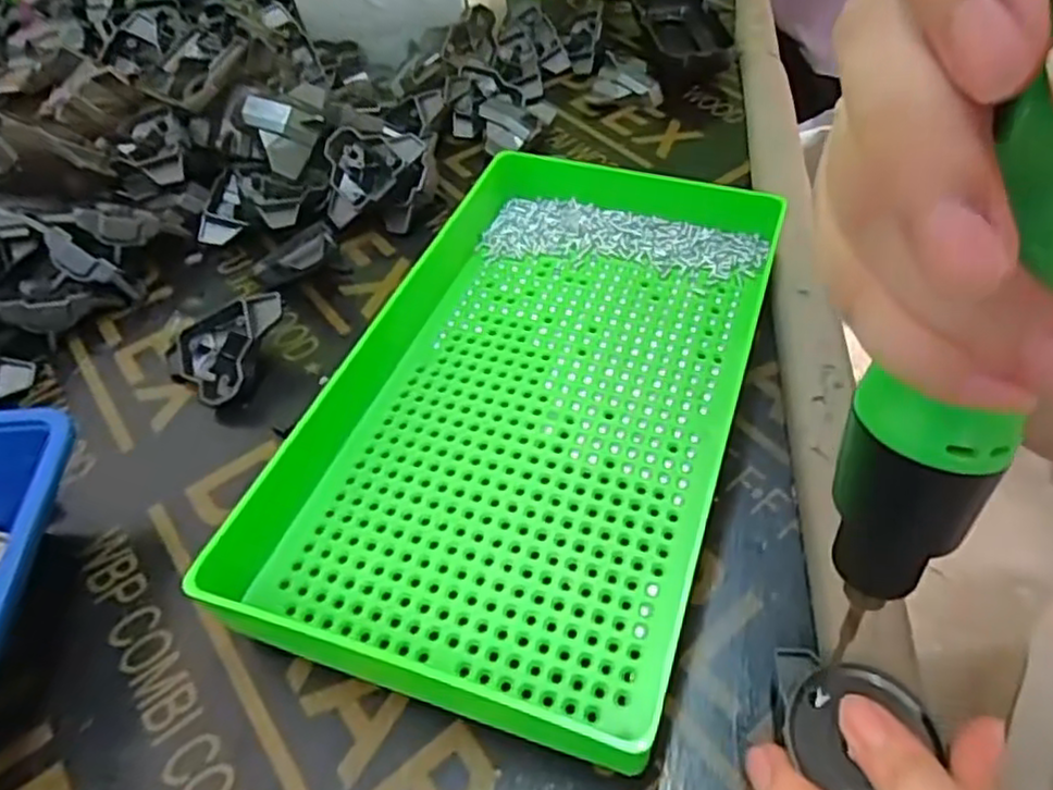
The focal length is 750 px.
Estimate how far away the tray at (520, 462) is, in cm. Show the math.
Edge pixels: (544, 156), (411, 698)
Real size ~ 22.7 cm
Apparent size = sqrt((544 - 411)**2 + (698 - 156)**2) = 558 px
Distance from the camera = focal length * real size / apparent size = 750 * 22.7 / 558 = 30.5 cm
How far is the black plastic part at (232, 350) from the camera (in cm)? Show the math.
Edge pixels: (275, 292), (200, 401)
Real size ~ 5.9 cm
Apparent size = sqrt((275 - 200)**2 + (401 - 292)**2) = 132 px
Distance from the camera = focal length * real size / apparent size = 750 * 5.9 / 132 = 33.5 cm
